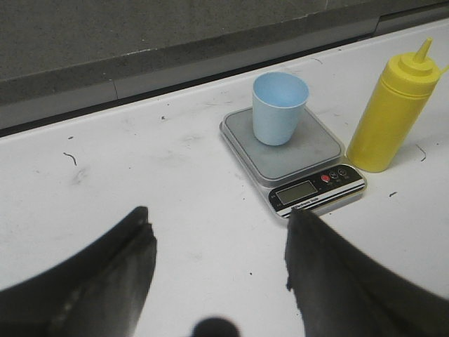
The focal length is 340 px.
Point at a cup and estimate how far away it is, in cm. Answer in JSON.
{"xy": [279, 93], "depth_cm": 48.1}
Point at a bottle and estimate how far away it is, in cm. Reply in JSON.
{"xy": [407, 81], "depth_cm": 40.1}
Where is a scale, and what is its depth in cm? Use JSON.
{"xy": [306, 172], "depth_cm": 47.5}
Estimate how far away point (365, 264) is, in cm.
8.2
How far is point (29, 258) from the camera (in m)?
0.407
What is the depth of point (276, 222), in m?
0.451
